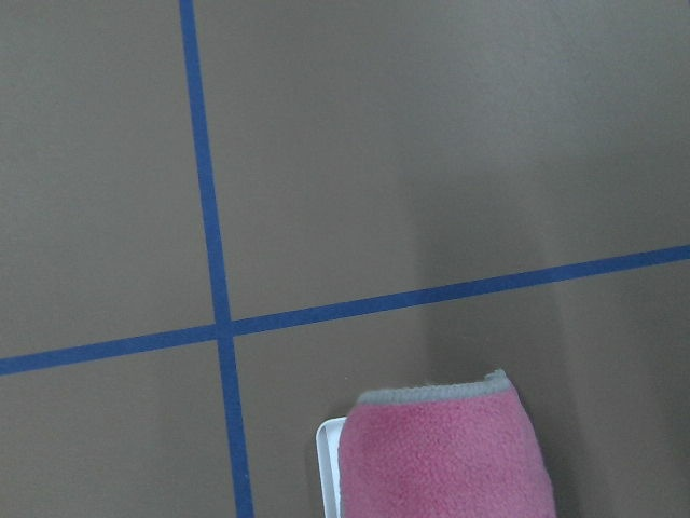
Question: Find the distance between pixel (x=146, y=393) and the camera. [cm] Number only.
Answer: 30.4

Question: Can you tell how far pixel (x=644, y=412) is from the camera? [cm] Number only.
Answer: 32.3

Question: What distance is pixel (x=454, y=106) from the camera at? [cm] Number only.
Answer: 36.1

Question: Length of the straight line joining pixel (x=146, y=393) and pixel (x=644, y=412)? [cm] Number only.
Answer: 31.5

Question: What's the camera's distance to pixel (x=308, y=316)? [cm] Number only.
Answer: 32.1

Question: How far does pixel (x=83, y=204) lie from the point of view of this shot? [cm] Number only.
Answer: 32.6

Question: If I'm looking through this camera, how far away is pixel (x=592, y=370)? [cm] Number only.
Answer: 32.7

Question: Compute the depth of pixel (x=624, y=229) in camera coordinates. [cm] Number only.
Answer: 35.1

